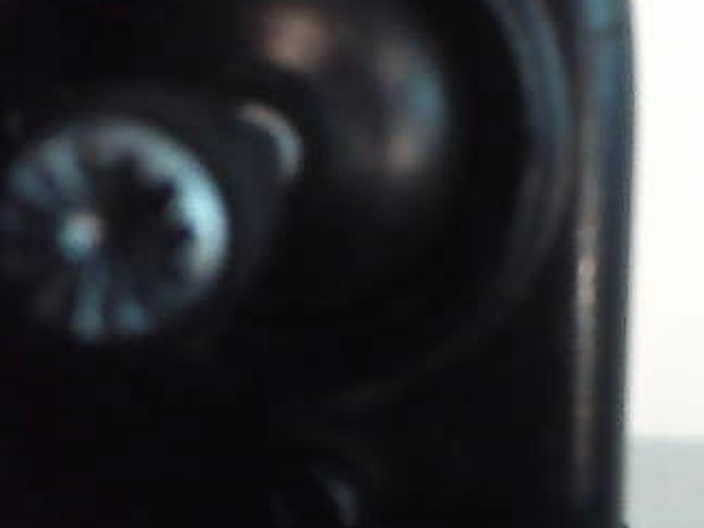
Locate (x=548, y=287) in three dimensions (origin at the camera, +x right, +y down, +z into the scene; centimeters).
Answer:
(1.1, 0.1, 5.3)

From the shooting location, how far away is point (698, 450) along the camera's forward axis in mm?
101

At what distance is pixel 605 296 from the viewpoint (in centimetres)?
5.3

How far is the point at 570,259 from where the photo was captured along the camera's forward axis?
0.172 ft

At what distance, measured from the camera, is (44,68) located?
60 millimetres

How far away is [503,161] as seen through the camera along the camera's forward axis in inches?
2.03

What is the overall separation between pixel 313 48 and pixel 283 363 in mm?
18

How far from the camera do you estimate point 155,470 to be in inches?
2.53

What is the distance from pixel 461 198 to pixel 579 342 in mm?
10

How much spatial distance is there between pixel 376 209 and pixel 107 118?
1.5 cm

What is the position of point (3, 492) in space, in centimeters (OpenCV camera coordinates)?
(-2.2, 1.5, 7.0)

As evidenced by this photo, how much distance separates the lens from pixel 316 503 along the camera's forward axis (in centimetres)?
6.1

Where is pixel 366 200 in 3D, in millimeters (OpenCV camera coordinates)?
(1, -3, 54)

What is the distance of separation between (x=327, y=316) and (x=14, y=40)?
0.025 metres

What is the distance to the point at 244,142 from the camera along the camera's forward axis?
52 mm

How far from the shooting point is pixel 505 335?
0.054 meters
